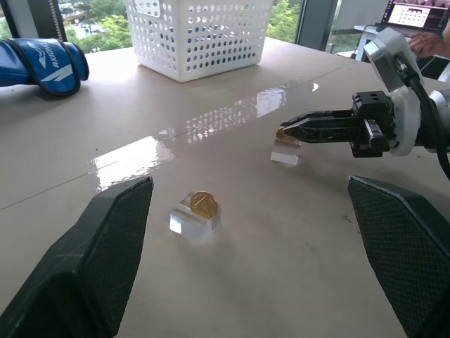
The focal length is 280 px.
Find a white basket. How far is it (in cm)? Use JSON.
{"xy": [197, 35], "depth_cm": 45.4}
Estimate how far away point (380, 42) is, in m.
0.23
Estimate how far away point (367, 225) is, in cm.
8.8
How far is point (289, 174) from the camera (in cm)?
27.9
